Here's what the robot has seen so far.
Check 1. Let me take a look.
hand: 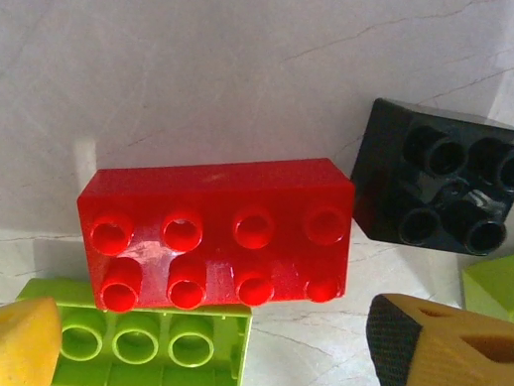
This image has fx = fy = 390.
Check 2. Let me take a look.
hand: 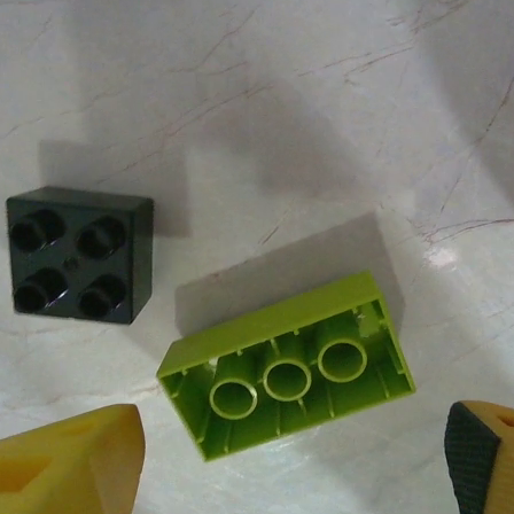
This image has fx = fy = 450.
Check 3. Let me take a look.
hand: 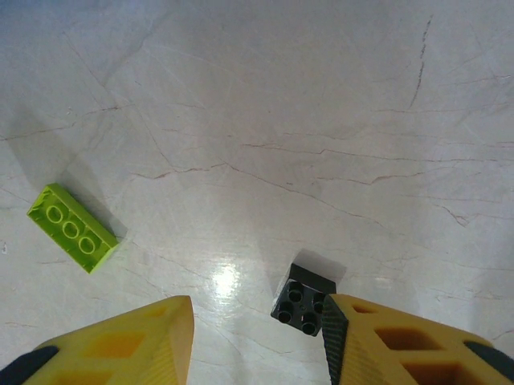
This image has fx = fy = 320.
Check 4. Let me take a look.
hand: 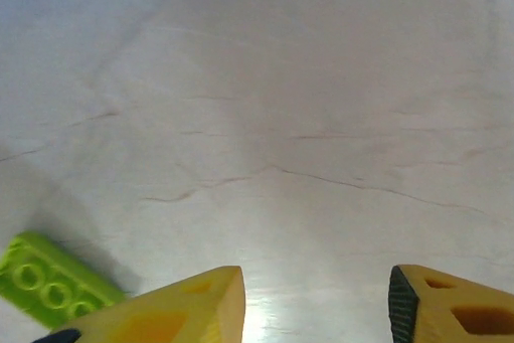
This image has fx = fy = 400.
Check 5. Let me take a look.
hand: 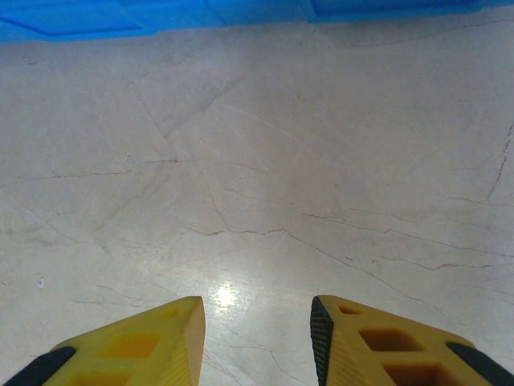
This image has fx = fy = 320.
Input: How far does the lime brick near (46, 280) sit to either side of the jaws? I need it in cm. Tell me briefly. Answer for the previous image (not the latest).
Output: 13.2 cm left, roughly.
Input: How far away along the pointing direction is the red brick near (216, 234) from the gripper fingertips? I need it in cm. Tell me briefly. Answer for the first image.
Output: 0.7 cm along the approach axis.
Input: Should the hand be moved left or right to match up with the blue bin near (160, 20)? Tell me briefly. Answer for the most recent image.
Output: Easy: left.
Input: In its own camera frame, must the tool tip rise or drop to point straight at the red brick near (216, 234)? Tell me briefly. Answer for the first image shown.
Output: In the picture, up.
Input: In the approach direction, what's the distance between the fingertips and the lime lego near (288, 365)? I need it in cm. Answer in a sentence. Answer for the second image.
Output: It's 3.6 cm.
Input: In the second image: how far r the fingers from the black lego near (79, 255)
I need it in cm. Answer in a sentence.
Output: It measures 6.6 cm.
